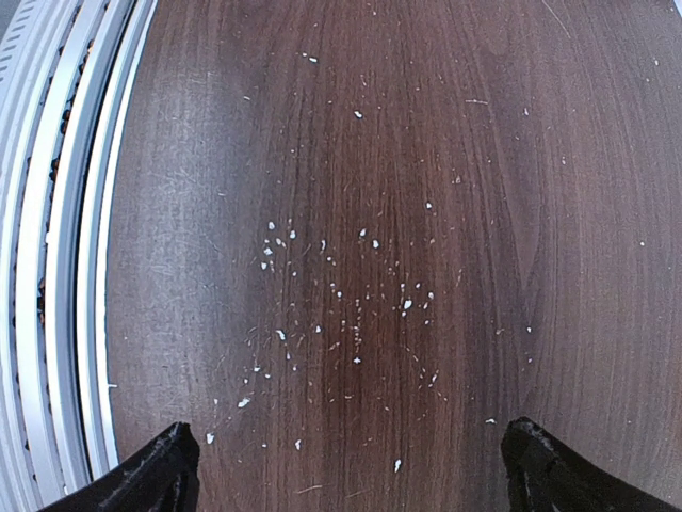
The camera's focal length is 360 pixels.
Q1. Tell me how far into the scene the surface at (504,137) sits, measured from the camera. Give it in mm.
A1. 232

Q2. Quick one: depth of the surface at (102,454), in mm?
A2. 175

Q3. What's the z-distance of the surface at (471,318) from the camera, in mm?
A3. 216

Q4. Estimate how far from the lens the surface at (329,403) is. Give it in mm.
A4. 199

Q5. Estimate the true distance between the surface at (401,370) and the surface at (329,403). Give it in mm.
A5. 47

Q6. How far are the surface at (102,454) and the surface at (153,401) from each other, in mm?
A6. 63

